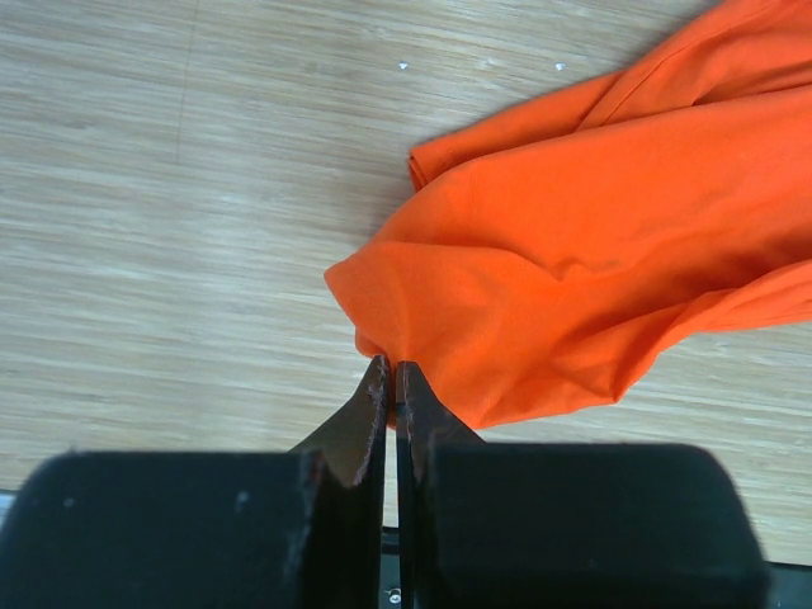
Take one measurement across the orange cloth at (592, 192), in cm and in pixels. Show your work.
Real size: about 15.3 cm
Edges: (547, 95), (666, 347)
Size in pixels = sqrt((666 - 547)^2 + (347 - 95)^2) = 279 px
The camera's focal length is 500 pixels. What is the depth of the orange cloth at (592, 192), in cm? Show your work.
Distance = focal length * real size / size in pixels = 500 * 15.3 / 279 = 27.4 cm
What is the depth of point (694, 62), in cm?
25.4
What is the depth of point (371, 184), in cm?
27.4
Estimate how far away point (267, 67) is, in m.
0.252
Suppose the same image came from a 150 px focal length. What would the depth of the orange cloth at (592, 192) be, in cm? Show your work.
Distance = focal length * real size / size in pixels = 150 * 15.3 / 279 = 8.2 cm
